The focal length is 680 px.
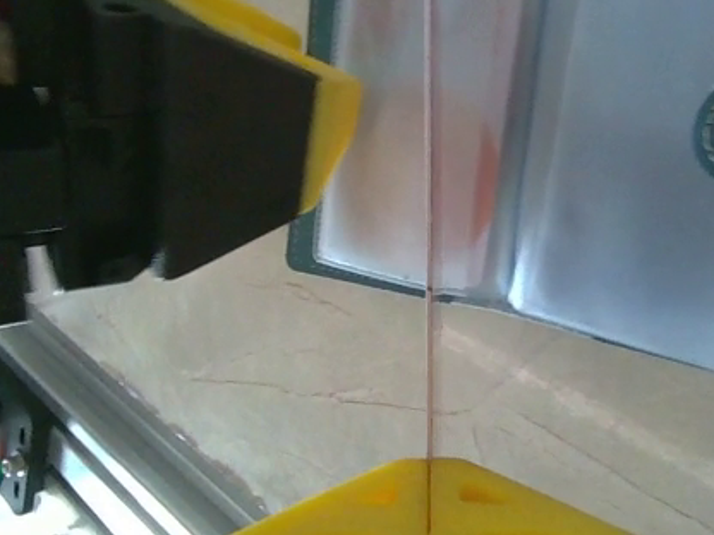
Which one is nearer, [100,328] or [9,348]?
[100,328]

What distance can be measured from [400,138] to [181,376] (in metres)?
0.163

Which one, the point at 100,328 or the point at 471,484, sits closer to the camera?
the point at 471,484

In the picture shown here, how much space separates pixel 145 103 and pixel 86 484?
0.949ft

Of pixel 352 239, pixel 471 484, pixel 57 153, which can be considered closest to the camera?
pixel 471 484

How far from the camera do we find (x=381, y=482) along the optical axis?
8.3 cm

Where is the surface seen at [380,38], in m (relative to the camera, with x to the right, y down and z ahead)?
(0.007, -0.067, 0.194)

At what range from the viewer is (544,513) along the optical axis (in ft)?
0.239

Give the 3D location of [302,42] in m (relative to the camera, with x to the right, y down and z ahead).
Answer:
(-0.018, -0.078, 0.232)

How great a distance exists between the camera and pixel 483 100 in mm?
176

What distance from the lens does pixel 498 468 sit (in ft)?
0.652

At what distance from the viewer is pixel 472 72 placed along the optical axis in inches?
6.95

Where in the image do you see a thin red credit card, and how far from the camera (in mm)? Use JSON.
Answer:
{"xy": [429, 172], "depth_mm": 186}

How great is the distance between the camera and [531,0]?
16.8cm

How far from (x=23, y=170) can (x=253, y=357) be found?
15.2cm

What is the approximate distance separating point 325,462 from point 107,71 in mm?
163

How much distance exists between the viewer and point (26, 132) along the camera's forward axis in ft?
0.431

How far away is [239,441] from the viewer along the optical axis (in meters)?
0.279
